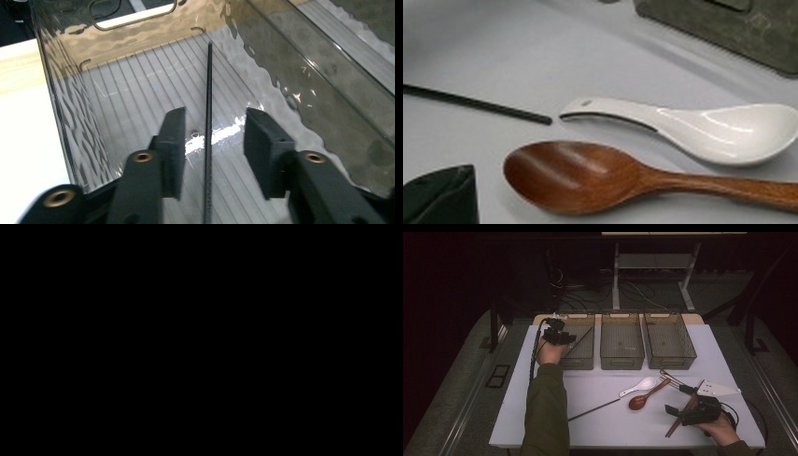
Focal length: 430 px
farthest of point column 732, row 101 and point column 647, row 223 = point column 732, row 101
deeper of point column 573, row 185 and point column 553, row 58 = point column 553, row 58
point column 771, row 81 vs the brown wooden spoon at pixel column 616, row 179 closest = brown wooden spoon at pixel column 616, row 179
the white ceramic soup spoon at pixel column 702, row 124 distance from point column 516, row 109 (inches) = 4.6
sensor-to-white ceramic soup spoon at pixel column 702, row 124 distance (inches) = 8.2
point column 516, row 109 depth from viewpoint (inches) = 10.5
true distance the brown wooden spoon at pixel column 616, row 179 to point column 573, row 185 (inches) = 0.8
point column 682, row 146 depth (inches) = 7.9
